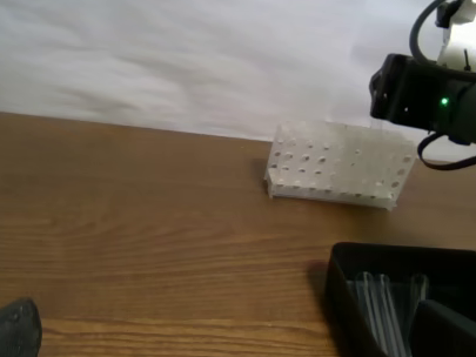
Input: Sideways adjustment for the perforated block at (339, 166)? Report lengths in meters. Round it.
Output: 0.13 meters to the right
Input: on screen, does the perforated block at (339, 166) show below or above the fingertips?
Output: above
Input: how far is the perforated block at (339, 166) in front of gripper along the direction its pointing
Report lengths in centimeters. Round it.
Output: 39 centimeters
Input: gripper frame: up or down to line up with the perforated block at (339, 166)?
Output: down
